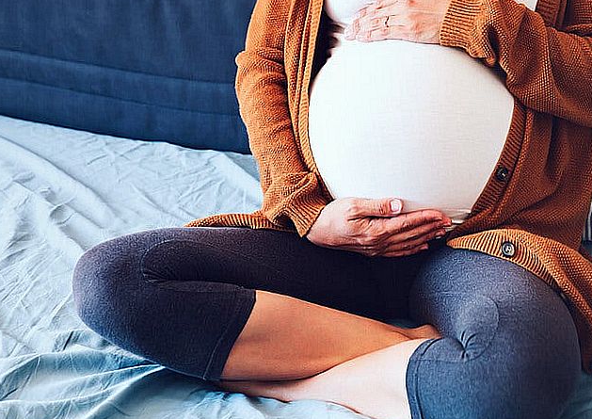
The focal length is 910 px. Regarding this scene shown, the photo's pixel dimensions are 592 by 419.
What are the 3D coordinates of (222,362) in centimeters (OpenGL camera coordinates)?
(-8, -17, -102)

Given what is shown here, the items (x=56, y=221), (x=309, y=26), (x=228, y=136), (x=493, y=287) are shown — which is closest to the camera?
(x=493, y=287)

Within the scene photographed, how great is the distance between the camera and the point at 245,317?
103 centimetres

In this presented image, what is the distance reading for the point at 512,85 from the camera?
43.4 inches

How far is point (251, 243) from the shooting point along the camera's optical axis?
1158 mm

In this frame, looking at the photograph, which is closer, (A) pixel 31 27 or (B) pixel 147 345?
(B) pixel 147 345

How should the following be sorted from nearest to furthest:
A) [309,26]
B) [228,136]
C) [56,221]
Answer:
[309,26], [56,221], [228,136]

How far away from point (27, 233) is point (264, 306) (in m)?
0.57

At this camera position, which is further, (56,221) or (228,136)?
(228,136)

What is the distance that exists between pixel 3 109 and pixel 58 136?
21 centimetres

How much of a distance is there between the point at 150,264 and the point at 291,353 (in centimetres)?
19

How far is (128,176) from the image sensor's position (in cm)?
167

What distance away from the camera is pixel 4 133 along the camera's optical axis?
1855 millimetres

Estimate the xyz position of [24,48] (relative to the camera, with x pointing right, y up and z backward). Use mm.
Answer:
(-571, 339, -1938)

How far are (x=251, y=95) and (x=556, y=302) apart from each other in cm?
52

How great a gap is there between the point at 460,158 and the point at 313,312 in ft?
0.84

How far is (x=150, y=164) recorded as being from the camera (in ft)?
5.65

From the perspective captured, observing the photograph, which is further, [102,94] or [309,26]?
[102,94]

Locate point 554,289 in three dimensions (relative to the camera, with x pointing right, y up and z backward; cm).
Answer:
(30, -9, -104)

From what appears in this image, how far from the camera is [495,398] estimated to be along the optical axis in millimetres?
887

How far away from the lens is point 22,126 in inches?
74.9

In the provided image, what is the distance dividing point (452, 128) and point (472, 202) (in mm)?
97

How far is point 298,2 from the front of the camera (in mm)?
1254
